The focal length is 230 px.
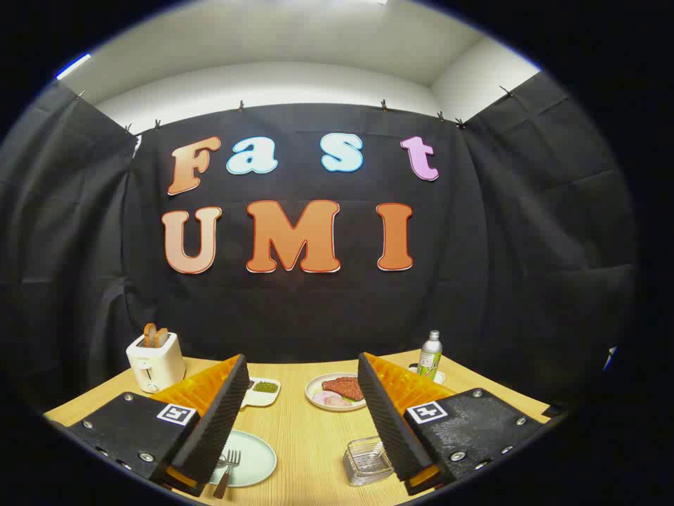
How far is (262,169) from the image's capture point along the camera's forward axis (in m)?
0.879

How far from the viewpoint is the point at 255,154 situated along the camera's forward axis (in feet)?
2.888

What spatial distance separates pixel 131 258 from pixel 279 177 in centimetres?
83.6

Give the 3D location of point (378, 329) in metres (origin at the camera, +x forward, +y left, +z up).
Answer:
(0.892, -0.177, -0.359)

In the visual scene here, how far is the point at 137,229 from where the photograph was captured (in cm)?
78.4

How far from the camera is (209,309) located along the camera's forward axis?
2.650 feet

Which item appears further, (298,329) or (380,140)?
(380,140)

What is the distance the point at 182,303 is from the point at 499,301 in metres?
1.476

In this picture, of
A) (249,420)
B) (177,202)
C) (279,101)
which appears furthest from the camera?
(279,101)

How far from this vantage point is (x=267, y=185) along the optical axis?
0.876m

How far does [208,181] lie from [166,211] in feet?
0.822

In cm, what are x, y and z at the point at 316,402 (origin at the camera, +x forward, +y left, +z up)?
(46.0, 3.6, -42.6)

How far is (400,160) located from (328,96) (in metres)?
0.581

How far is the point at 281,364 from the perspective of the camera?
2.445 feet

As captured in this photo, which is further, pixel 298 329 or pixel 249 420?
pixel 298 329

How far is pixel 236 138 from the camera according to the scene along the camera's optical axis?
87.7cm

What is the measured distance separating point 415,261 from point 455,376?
1.808ft

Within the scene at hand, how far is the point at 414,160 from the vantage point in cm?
98.5

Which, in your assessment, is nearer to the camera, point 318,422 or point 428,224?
point 318,422

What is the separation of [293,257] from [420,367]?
2.061 feet

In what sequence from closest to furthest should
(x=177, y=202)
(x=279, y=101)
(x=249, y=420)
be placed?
(x=249, y=420) → (x=177, y=202) → (x=279, y=101)

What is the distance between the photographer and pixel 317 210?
2.925ft

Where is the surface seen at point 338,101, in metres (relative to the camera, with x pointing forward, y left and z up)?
(0.984, -0.044, 0.933)
